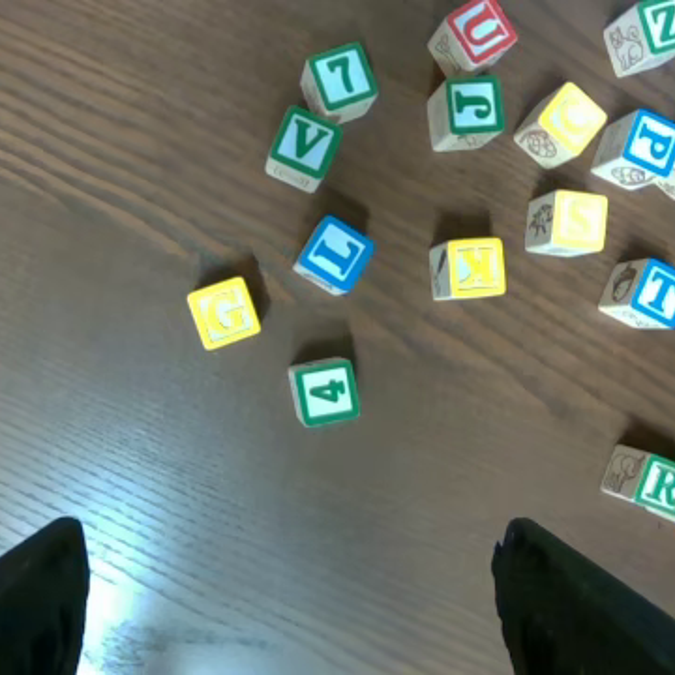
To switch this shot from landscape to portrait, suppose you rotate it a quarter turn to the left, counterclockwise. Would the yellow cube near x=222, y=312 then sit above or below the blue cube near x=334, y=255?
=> below
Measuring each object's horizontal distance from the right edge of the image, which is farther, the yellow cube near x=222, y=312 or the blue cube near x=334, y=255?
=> the yellow cube
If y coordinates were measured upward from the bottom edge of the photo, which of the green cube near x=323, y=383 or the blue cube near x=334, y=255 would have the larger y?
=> the blue cube
